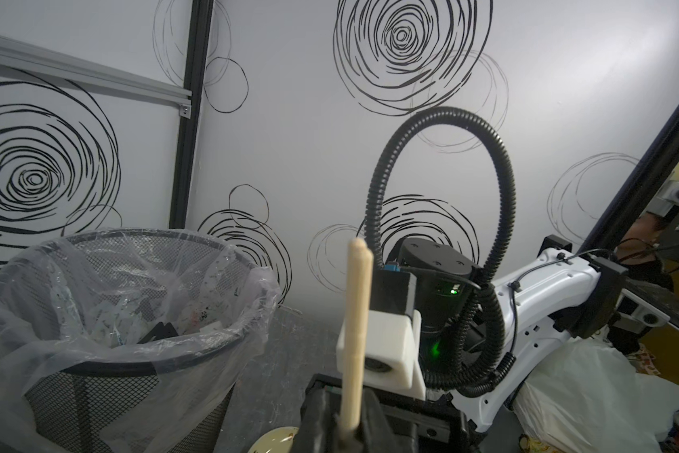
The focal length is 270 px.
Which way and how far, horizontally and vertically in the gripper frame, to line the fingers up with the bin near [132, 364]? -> Shift 15.6 centimeters left and 7.7 centimeters down.
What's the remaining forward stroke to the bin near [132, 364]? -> 8.1 centimeters from the fingertips.
